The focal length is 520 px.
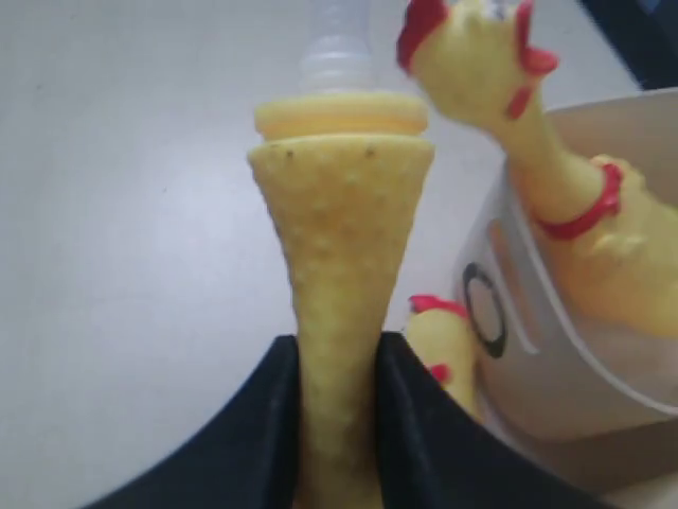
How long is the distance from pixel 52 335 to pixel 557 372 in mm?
329

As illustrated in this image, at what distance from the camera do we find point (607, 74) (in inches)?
21.07

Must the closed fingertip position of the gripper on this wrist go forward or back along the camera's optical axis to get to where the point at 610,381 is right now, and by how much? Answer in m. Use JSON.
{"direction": "forward", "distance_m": 0.118}

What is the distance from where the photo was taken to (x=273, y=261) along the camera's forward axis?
0.41m

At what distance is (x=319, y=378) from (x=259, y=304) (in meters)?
0.30

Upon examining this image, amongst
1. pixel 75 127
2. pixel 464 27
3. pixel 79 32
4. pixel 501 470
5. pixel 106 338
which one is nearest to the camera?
pixel 501 470

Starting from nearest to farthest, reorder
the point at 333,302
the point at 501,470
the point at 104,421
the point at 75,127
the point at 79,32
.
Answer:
the point at 501,470 → the point at 333,302 → the point at 104,421 → the point at 75,127 → the point at 79,32

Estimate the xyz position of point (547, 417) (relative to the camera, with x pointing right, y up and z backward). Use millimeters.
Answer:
(125, -110, -312)

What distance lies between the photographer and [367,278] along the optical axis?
0.10m

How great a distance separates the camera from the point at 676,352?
374 mm

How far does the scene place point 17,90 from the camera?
479 millimetres

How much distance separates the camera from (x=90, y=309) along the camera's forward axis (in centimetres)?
38.1

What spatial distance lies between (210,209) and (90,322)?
0.402 feet

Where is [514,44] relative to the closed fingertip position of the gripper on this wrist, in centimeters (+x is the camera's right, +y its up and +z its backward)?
(7.4, 11.4, -10.5)

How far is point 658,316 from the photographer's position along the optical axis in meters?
0.33

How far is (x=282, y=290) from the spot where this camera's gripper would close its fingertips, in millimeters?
283

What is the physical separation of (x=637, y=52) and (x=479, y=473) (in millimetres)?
617

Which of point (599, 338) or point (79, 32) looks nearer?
point (599, 338)

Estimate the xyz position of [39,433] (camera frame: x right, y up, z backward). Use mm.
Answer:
(-191, -129, -338)

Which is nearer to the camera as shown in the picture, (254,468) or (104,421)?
(254,468)

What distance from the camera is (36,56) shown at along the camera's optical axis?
19.77 inches

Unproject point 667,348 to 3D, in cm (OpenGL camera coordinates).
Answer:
(23.6, -8.3, -37.6)

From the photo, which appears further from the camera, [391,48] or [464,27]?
[391,48]

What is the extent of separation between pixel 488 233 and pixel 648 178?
16.4 centimetres

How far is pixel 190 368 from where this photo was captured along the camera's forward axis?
0.36 metres

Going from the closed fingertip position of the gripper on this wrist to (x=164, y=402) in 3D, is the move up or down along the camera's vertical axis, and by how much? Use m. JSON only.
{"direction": "down", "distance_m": 0.080}

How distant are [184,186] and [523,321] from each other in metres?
0.29
